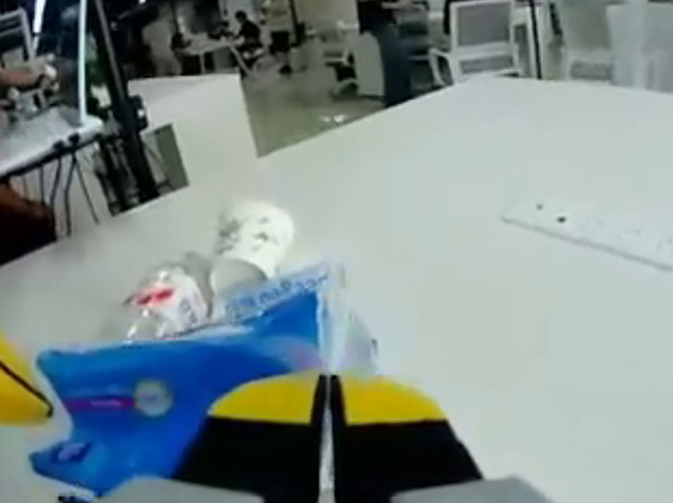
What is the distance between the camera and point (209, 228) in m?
0.55

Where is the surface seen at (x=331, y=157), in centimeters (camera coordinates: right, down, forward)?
(-0.8, -14.7, 70.2)

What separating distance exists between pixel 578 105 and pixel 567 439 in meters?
0.70

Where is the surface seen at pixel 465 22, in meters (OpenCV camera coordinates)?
(0.789, -1.334, 2.388)

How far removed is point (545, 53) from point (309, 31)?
119.75 inches

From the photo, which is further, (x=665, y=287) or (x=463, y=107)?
(x=463, y=107)

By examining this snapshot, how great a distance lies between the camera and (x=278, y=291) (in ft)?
1.19

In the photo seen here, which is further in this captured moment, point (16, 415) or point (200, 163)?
point (200, 163)

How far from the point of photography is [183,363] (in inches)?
6.22

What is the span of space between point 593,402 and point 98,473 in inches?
10.17

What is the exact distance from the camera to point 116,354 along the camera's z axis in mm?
160

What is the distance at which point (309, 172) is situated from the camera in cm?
65.8

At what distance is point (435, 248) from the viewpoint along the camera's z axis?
16.60 inches

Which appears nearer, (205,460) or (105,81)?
(205,460)

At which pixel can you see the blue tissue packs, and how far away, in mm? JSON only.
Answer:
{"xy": [150, 391], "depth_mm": 158}

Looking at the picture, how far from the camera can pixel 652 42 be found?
97.3 centimetres

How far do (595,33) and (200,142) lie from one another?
202.0 cm

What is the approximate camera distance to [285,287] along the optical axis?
0.36 m

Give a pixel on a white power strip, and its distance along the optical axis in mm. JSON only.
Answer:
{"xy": [650, 248], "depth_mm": 338}
